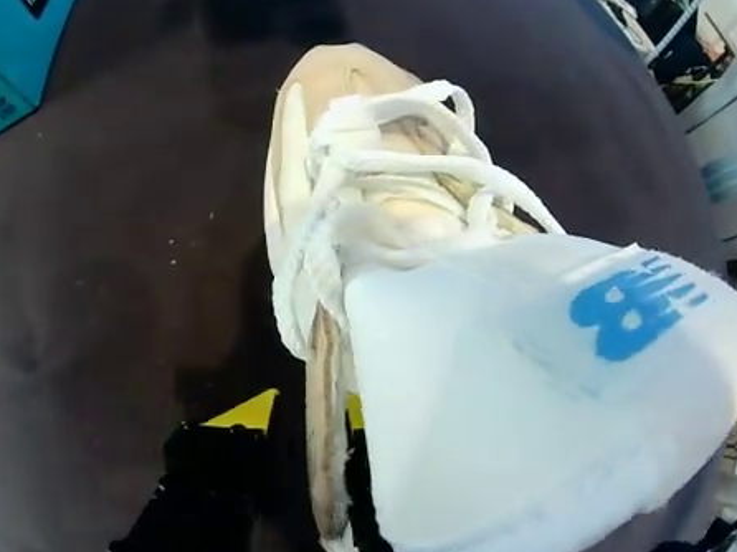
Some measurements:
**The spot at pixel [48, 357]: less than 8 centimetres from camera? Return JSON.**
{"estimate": false}

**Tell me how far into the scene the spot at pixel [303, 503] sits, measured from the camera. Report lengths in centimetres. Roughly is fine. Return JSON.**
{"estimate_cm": 16}

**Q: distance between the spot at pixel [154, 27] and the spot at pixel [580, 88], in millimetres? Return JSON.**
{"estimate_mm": 361}

